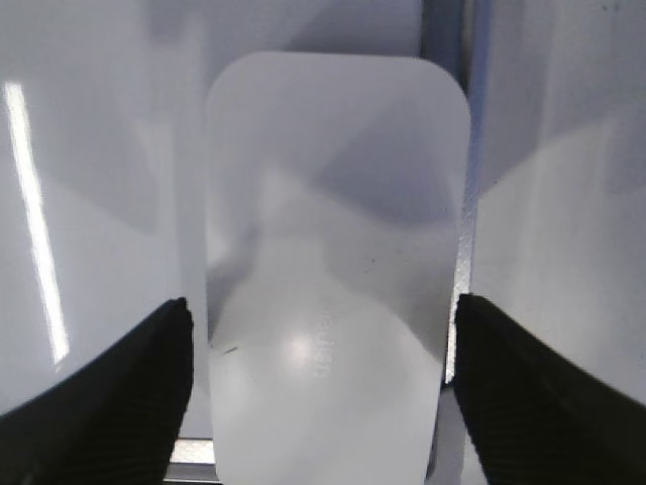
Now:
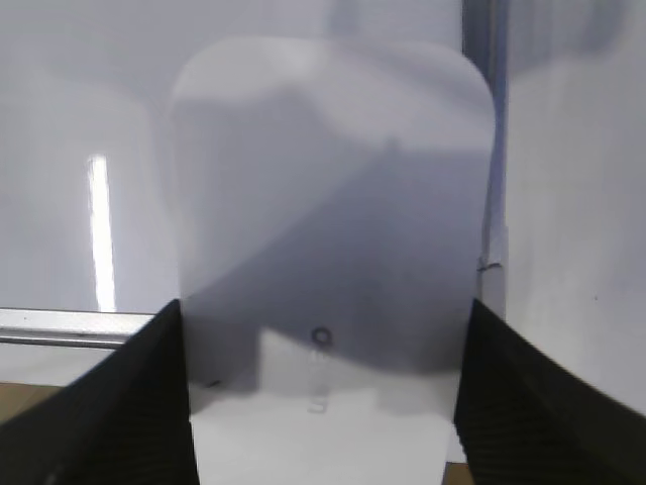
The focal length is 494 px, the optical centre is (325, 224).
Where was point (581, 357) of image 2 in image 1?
hidden
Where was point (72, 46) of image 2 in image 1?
out of view
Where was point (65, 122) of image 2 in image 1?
out of view
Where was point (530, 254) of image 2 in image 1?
hidden
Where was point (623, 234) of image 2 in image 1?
[605, 320]
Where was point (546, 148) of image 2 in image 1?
[519, 220]
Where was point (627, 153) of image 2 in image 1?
[620, 227]
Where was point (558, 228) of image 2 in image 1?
[529, 314]
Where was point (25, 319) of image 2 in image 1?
out of view
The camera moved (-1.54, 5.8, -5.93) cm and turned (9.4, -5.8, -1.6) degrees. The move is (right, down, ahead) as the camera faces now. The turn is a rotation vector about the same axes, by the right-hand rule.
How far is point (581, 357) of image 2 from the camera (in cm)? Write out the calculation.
Same point in image 1: hidden, so can't triangulate
Depth by eye: about 22.4 cm
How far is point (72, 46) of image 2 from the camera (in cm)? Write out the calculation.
Same point in image 1: out of view, so can't triangulate
Depth by eye: about 23.0 cm
